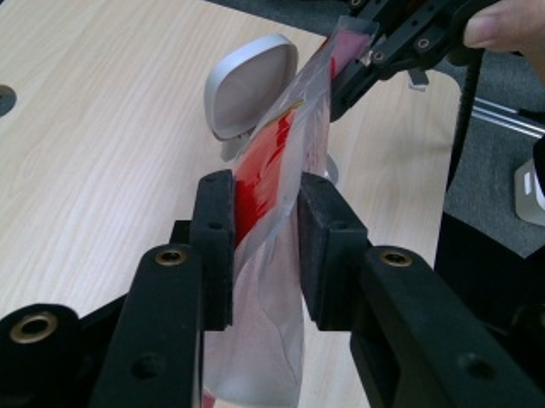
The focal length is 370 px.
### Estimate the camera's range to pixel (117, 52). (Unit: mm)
approximately 444 mm

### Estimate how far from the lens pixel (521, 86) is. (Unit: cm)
approximately 135.0 cm

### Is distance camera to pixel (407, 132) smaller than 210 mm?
no

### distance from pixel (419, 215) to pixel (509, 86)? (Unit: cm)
approximately 121.3 cm

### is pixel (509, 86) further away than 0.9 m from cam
yes

